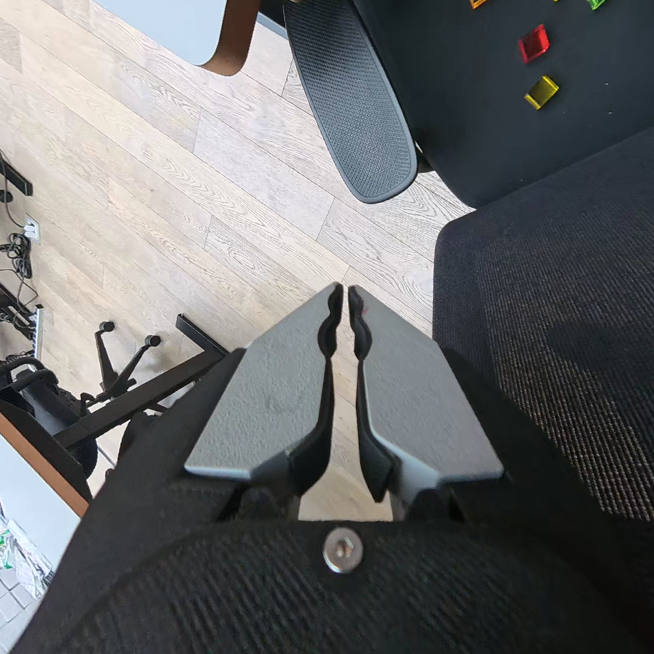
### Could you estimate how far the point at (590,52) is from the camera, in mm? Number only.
361

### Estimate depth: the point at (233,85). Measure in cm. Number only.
108.8

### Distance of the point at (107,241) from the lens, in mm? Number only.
1746

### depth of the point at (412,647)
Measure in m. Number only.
0.042

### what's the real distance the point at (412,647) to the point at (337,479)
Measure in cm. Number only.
165.6

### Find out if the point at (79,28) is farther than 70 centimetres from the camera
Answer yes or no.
yes

